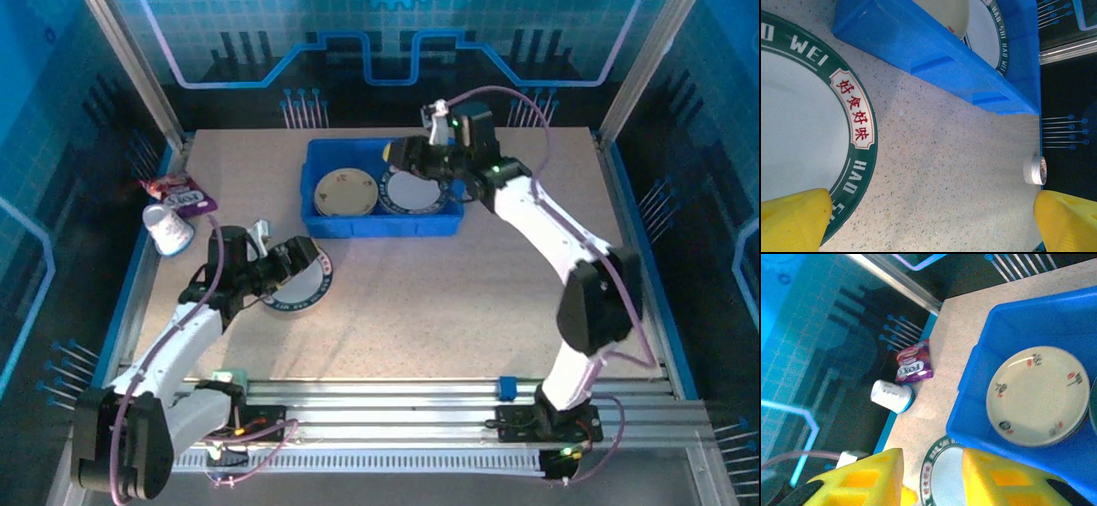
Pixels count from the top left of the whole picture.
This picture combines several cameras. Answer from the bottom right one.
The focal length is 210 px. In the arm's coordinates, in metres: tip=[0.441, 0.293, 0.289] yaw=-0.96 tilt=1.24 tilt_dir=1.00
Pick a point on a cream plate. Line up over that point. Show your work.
Cream plate: at (1036, 393)
Where the gripper would land: (1086, 493)
Error right in the image: about -0.020 m
Error up in the image: about 0.139 m
Image right, in the arm's axes = (cos(yaw), sin(yaw)) = (cos(-0.96), sin(-0.96)) = (0.574, -0.819)
Image up, in the arm's axes = (-sin(yaw), cos(yaw)) = (0.819, 0.574)
Move = error right * image right + error up * image up = -0.020 * (0.574, -0.819) + 0.139 * (0.819, 0.574) = (0.102, 0.096) m
New position = tip + move = (0.441, 0.293) + (0.102, 0.096) = (0.543, 0.389) m
Length of the move = sqrt(0.102^2 + 0.096^2) = 0.140 m
Lined up to begin with (within 0.02 m)? 0.140 >= 0.02, so no
